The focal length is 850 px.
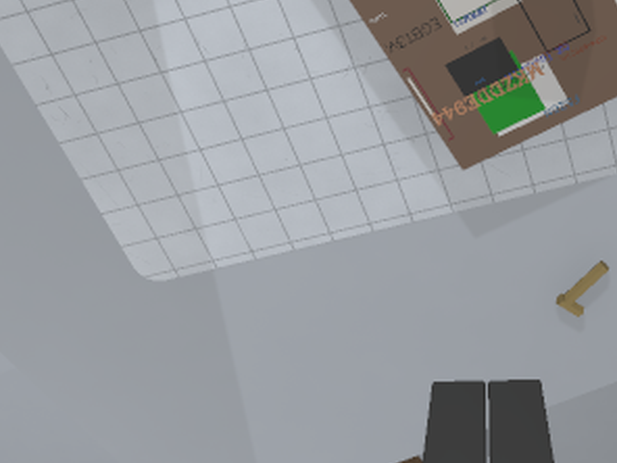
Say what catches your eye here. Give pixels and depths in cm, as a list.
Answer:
- hex key [582, 288]: 49.2 cm

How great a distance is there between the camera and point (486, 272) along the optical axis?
1.648ft

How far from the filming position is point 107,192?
1.651 feet

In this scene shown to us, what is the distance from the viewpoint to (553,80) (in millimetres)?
396

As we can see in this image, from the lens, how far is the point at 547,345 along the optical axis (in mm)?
531

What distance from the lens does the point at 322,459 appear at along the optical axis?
2.026 ft

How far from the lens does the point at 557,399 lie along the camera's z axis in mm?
558

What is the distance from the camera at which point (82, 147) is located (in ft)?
1.598
